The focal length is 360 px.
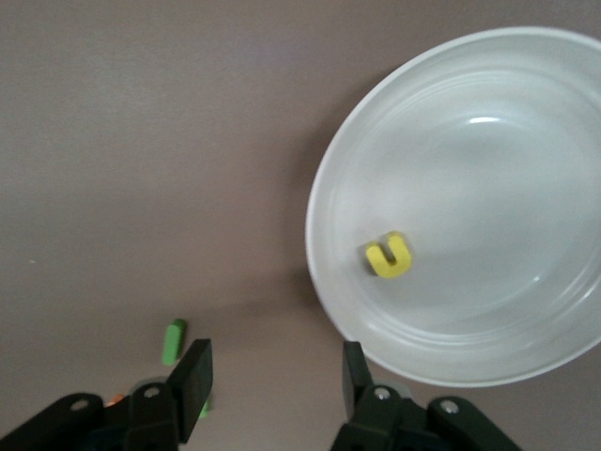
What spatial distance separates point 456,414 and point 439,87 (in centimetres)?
15.4

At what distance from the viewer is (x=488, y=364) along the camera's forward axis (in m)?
0.226

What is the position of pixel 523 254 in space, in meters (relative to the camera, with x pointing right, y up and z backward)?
(0.133, -0.016, -0.218)

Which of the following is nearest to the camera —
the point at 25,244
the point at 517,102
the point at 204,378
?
the point at 204,378

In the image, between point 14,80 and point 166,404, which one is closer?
point 166,404

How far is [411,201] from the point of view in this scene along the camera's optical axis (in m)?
0.210

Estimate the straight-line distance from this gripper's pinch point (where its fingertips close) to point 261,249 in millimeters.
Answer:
78

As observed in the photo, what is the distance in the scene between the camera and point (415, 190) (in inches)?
8.19

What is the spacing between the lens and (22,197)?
0.718ft

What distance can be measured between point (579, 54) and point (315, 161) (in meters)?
0.137

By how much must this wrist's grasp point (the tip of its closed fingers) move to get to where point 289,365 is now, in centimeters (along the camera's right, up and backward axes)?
(0.2, -3.6, -8.7)

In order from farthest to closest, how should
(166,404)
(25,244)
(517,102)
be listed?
(25,244)
(517,102)
(166,404)

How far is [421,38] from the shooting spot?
18.9 centimetres

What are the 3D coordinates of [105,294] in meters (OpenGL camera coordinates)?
(-0.130, -0.044, -0.237)

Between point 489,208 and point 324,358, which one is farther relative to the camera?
point 324,358

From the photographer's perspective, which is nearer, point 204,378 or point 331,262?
point 204,378

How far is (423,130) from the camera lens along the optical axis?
7.77 inches

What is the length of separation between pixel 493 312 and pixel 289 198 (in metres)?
0.148

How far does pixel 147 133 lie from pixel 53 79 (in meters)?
0.057

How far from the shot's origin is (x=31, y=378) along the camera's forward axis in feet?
0.847

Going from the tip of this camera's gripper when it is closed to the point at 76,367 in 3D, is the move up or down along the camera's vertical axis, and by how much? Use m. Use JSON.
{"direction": "down", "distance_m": 0.040}

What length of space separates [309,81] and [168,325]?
179mm

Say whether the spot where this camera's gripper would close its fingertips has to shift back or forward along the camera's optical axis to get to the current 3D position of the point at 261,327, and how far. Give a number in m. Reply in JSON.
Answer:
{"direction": "forward", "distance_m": 0.078}

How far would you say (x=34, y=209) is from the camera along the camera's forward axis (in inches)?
8.70

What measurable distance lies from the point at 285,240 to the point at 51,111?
15.3cm

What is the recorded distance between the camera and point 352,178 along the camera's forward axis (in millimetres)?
203

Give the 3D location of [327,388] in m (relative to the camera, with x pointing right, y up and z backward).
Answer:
(0.017, -0.114, -0.256)
